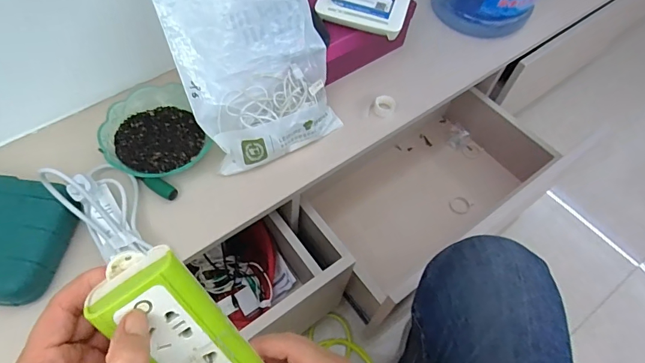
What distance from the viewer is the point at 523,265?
459 mm

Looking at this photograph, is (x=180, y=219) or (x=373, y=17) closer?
(x=180, y=219)

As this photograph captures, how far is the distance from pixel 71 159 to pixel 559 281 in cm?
111.4

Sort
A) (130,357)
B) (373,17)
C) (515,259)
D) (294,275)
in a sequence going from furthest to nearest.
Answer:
1. (294,275)
2. (373,17)
3. (515,259)
4. (130,357)

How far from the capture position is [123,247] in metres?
0.535

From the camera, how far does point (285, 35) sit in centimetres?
63.3

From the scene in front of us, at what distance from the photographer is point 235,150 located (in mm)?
644

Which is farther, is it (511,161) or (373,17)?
(511,161)

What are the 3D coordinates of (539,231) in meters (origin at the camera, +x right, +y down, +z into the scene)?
(0.545, 0.123, 1.099)

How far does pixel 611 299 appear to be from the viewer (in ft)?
3.347

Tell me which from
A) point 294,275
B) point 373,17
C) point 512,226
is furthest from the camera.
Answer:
point 512,226

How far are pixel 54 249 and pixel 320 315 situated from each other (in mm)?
540

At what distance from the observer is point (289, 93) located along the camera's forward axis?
646 mm

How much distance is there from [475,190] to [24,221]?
90.6 centimetres

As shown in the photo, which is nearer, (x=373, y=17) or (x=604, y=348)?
(x=373, y=17)

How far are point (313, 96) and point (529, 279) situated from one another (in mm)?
387

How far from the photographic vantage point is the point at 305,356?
29.6 cm

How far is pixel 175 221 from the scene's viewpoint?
61.8 cm

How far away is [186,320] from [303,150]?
0.495 metres

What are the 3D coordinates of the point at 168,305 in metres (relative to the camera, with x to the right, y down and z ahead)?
(-0.086, 0.069, 0.227)

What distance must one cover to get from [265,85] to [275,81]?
1.6 centimetres

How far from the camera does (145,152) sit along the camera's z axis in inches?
24.88

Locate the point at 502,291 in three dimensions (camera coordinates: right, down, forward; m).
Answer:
(0.185, 0.114, 0.452)
